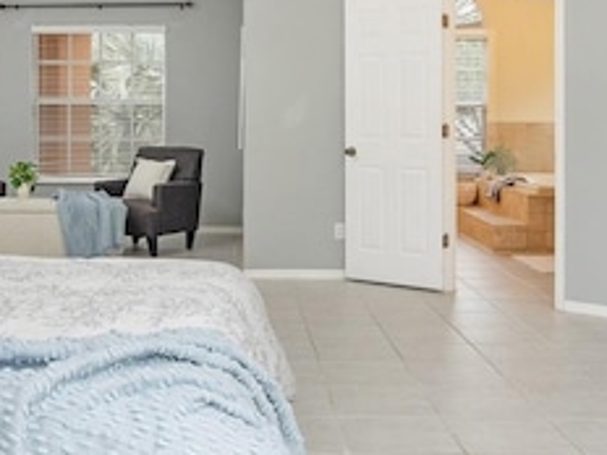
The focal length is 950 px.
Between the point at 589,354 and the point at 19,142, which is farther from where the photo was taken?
the point at 19,142

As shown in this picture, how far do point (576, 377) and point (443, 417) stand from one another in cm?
88

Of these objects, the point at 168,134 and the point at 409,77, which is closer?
the point at 409,77

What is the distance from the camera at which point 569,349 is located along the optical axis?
4853mm

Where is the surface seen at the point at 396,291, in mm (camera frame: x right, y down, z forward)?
(619, 412, 6337)

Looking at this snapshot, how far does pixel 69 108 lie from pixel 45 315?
25.2 ft

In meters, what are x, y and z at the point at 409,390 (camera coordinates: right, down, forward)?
(0.46, 0.69, 4.13)

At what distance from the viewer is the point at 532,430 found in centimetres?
362

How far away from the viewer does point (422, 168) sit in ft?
20.6

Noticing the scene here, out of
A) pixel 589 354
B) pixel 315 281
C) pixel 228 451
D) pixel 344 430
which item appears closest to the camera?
pixel 228 451

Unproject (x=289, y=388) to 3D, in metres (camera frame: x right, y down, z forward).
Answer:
(-0.05, 0.59, 3.64)

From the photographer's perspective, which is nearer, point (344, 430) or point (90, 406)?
point (90, 406)

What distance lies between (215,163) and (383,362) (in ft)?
17.9

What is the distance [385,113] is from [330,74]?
54cm

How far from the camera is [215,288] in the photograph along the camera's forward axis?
3134 mm

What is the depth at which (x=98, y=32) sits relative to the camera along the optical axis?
983 centimetres

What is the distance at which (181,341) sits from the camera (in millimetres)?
2095

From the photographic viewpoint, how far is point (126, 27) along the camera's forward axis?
9.74m

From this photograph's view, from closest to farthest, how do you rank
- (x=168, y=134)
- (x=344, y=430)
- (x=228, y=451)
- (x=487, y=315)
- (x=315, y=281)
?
(x=228, y=451)
(x=344, y=430)
(x=487, y=315)
(x=315, y=281)
(x=168, y=134)

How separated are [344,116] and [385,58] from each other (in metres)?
0.54

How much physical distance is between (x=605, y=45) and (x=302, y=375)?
2.75 m

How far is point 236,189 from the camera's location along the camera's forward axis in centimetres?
972

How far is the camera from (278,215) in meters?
6.77
